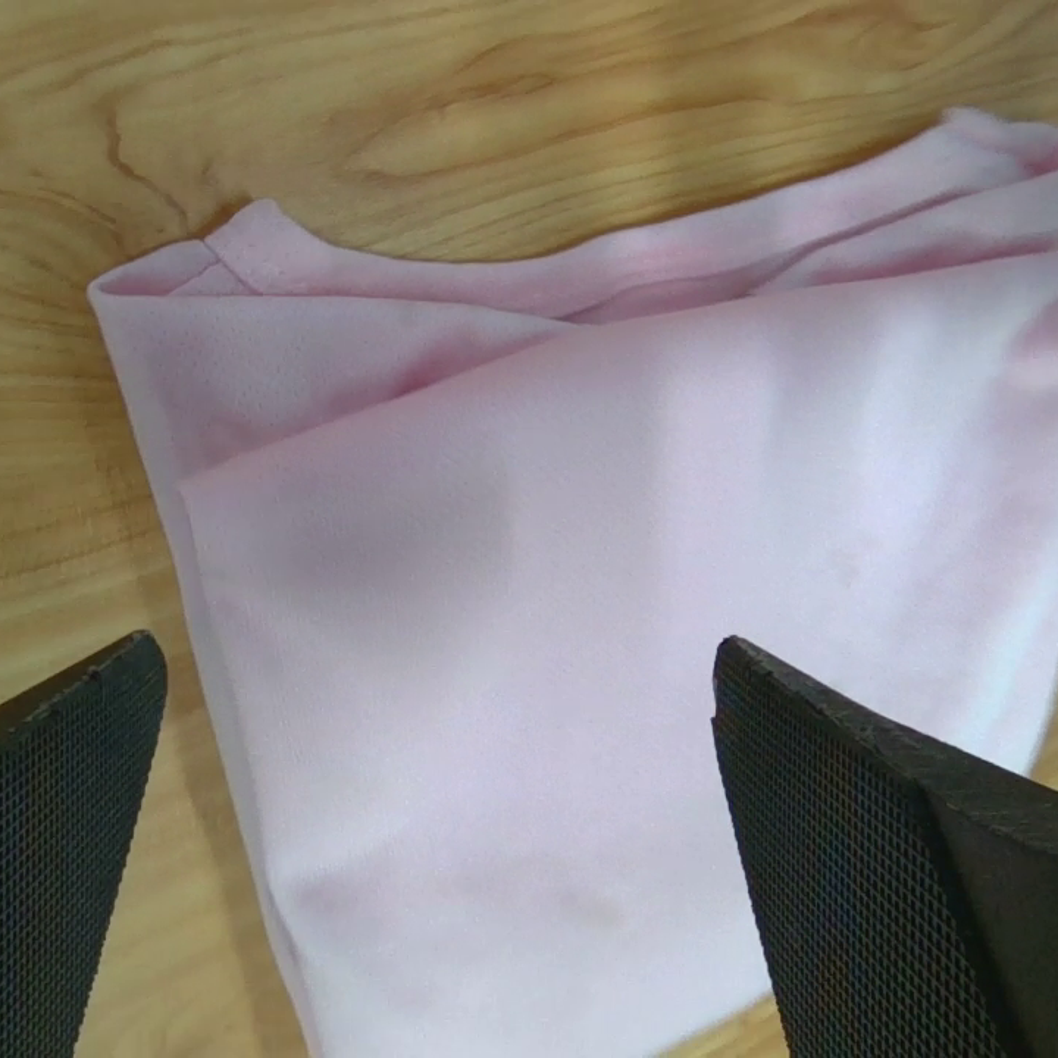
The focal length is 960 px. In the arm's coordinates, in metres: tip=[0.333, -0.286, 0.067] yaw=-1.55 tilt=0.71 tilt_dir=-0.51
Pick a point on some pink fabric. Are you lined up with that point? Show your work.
Pink fabric: at (528, 472)
Going straight down, the gripper lands at: (365, 592)
Error right in the picture: about 0.033 m
Error up in the picture: about 0.020 m
Picture right, in the arm's axes = (cos(yaw), sin(yaw)) = (cos(-1.55), sin(-1.55)) = (0.021, -1.000)
Picture up, in the arm's axes = (-sin(yaw), cos(yaw)) = (1.000, 0.021)
Move = error right * picture right + error up * picture up = 0.033 * (0.021, -1.000) + 0.020 * (1.000, 0.021) = (0.021, -0.033) m
New position = tip + move = (0.333, -0.286) + (0.021, -0.033) = (0.354, -0.319) m
Length of the move = sqrt(0.021^2 + (-0.033)^2) = 0.039 m
Lined up (within 0.02 m)? 0.039 >= 0.02, so no
